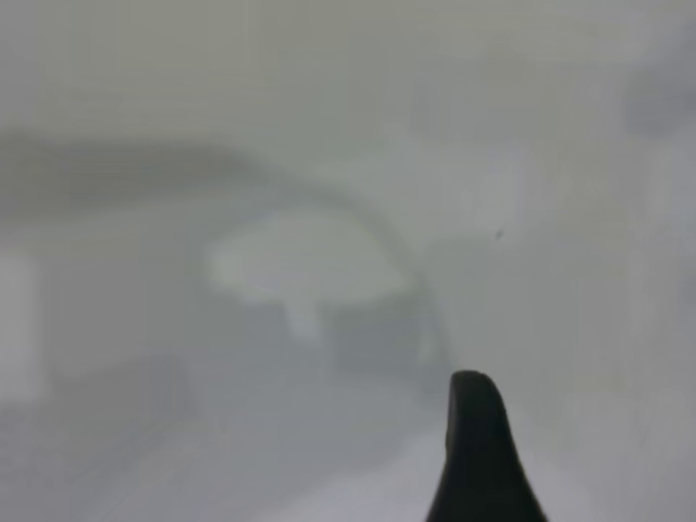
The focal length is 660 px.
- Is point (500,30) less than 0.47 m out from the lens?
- yes
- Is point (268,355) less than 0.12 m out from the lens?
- no
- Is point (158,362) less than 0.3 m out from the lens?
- yes
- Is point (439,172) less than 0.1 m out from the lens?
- no
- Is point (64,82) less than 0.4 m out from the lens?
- yes
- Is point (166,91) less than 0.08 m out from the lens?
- no
